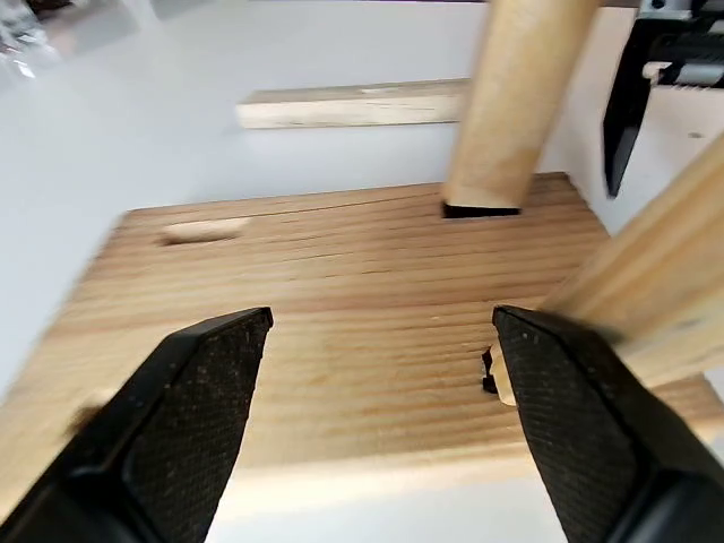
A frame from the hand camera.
Prompt: Depth check: is point (291, 208) in front of point (450, 258) from the camera's point of view? Answer in JSON.
Response: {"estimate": false}

Prompt: Depth estimate for point (347, 431), please. Answer in cm. Answer in JSON.
Response: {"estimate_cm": 11}

Prompt: Report the depth value at point (398, 431). Answer in cm. Answer in JSON.
Response: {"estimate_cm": 11}

Prompt: Please compare point (205, 373) and point (391, 318) and say which is nearer to the camera. Answer in JSON.
Response: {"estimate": "point (205, 373)"}

Prompt: What's the 3D distance point (291, 208) to point (391, 318), in cm? Answer in JSON.
Response: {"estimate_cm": 9}

Prompt: What's the distance from my viewpoint to point (672, 316), in cm? Answer in JSON.
Response: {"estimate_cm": 7}

Prompt: So how far is point (347, 431) from point (450, 258), in cm? Answer in JSON.
Response: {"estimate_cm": 9}

Prompt: dist point (398, 431) to point (672, 316), in cm? Answer in JSON.
Response: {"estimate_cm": 8}

